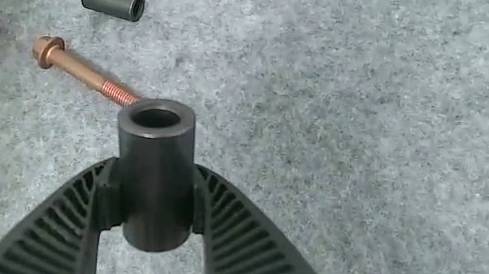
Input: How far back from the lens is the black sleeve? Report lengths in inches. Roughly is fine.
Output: 4
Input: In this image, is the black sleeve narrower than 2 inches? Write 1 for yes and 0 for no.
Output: 1
